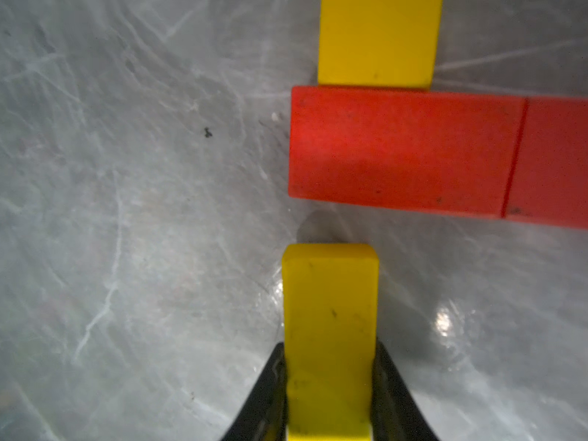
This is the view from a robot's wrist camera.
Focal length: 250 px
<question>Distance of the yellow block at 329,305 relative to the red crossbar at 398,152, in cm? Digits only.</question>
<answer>4.8</answer>
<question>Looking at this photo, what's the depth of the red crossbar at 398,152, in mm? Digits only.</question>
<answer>64</answer>
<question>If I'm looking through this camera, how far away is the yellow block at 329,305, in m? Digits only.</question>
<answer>0.080</answer>
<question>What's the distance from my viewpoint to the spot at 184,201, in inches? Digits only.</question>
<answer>3.9</answer>
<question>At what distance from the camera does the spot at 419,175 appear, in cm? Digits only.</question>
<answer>6.4</answer>
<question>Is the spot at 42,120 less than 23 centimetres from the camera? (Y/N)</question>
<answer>Y.</answer>
